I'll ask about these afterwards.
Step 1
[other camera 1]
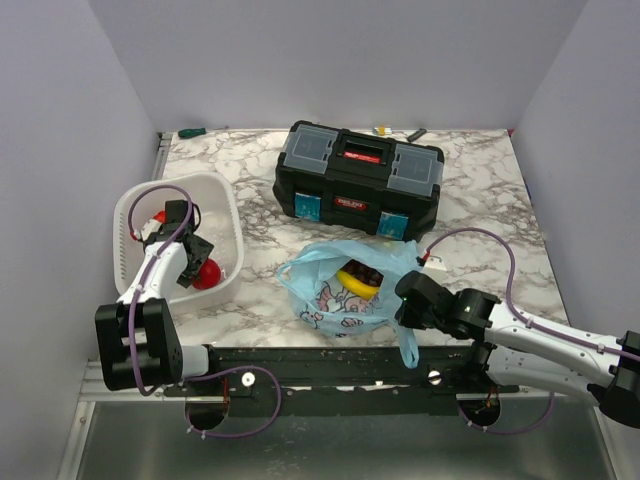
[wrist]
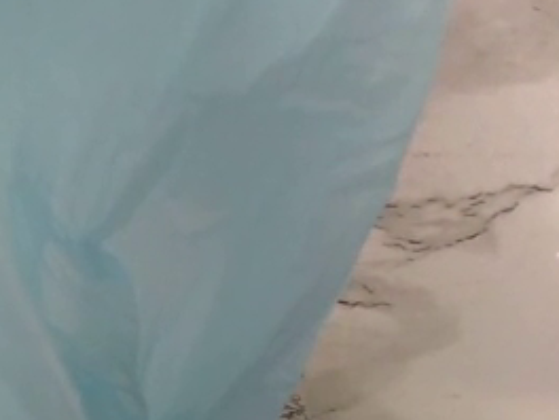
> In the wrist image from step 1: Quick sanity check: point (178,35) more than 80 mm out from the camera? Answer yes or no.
yes
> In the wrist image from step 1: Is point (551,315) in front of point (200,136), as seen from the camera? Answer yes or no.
no
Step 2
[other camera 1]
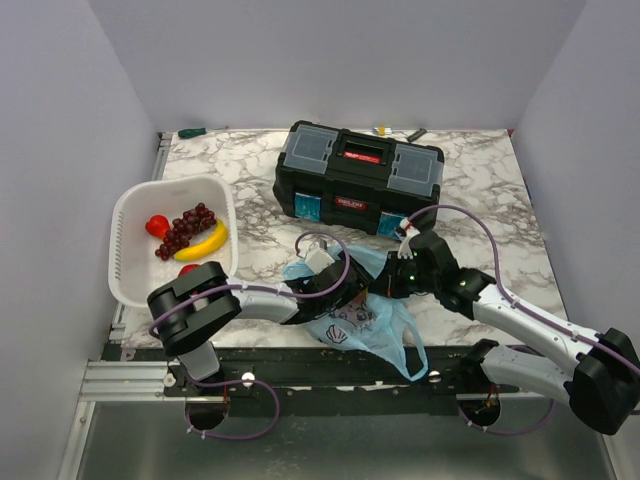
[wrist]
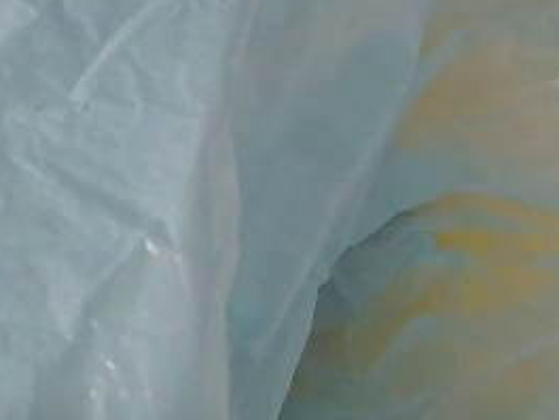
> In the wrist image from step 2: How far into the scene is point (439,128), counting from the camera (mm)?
187 mm
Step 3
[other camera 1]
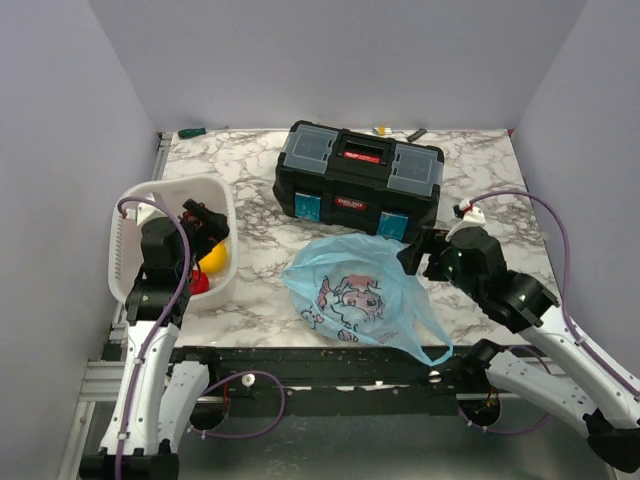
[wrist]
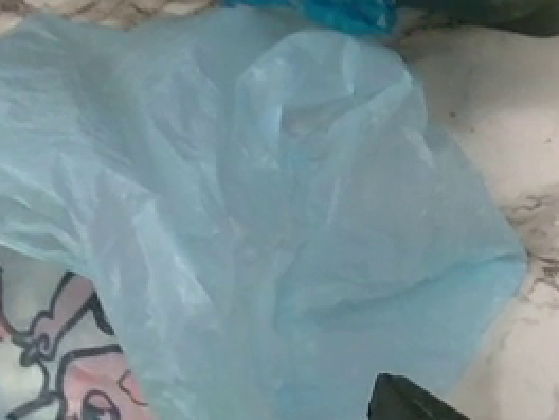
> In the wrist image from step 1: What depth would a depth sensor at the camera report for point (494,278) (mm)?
184 mm
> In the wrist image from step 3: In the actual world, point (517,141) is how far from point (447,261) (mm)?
61 mm
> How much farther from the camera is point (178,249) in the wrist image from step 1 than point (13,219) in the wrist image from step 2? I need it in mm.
68 mm
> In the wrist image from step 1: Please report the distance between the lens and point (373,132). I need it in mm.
170 mm
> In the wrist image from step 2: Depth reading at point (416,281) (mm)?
193 mm
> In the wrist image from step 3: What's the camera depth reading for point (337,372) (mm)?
277 mm
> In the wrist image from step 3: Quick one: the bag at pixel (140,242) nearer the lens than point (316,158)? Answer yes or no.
yes
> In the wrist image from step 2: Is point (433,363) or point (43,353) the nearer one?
point (43,353)
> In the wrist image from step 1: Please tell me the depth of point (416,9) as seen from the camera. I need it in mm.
165 mm
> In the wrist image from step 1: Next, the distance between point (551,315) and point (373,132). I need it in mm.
56 mm
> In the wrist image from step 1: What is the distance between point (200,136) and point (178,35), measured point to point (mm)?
19 mm
